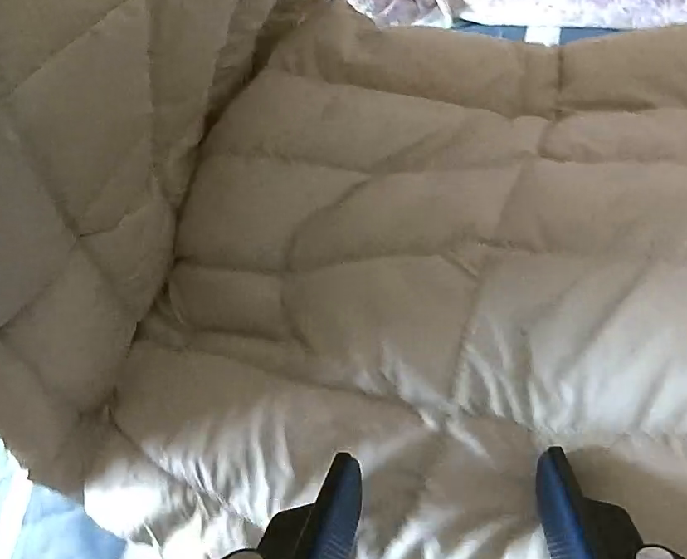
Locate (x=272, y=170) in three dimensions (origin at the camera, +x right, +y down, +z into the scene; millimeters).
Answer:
(-25, -37, 169)

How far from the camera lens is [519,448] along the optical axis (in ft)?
0.356

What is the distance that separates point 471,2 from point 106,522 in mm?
431

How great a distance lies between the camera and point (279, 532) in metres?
0.085

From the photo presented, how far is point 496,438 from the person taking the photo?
0.112 meters

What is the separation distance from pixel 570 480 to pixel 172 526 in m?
0.122

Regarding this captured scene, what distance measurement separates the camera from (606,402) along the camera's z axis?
0.100 meters

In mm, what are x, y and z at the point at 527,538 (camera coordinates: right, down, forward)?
(39, 57, 96)

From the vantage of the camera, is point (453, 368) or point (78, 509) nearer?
point (453, 368)

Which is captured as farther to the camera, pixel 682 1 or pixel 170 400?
pixel 682 1

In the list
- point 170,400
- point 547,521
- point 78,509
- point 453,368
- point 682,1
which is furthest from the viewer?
point 682,1

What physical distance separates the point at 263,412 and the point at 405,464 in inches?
1.71

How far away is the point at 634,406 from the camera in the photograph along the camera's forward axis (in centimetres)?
9.6

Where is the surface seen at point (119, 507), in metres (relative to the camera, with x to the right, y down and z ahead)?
(-0.082, 0.074, 0.153)

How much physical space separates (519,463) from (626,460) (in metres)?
0.025

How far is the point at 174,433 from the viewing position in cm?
14.9

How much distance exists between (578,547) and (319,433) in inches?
2.88

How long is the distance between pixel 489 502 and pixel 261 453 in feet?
0.202

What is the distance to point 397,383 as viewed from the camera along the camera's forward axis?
127 mm

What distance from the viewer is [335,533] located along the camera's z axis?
0.291 ft

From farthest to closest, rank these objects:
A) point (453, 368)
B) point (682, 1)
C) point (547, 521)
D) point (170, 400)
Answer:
1. point (682, 1)
2. point (170, 400)
3. point (453, 368)
4. point (547, 521)

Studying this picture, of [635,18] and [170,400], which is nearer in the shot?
[170,400]

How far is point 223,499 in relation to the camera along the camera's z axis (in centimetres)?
13.5
